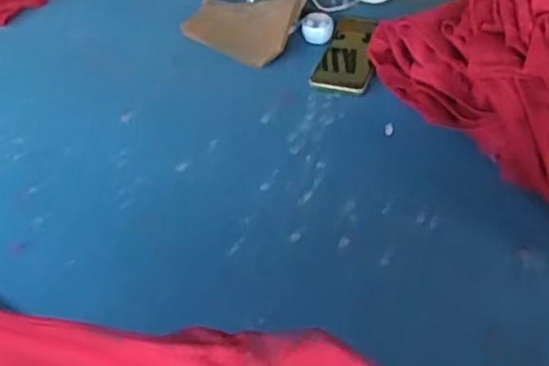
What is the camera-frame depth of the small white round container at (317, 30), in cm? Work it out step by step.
Edges: (300, 28), (334, 28)
Physical size across the line of sight ≈ 4.8 cm
Size in the image = 334 - 300 = 34 px
Focal length ≈ 620 px
Depth = focal length · physical size / size in the image = 620 · 4.8 / 34 = 87.5 cm
